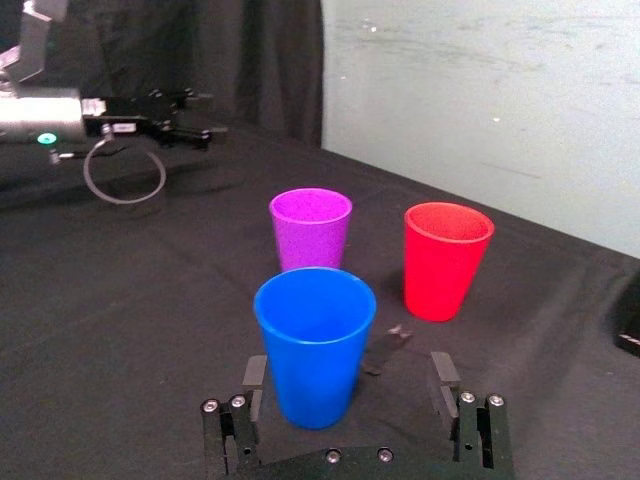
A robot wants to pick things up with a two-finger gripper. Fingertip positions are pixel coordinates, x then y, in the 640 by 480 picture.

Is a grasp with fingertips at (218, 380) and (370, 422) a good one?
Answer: No

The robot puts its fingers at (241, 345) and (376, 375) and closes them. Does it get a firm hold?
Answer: Yes

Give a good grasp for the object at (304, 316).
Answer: [[239, 339], [389, 343]]

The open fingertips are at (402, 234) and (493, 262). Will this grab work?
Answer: Yes

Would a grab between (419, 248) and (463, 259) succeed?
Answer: No

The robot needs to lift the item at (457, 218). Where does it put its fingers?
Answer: [[388, 242], [498, 265]]

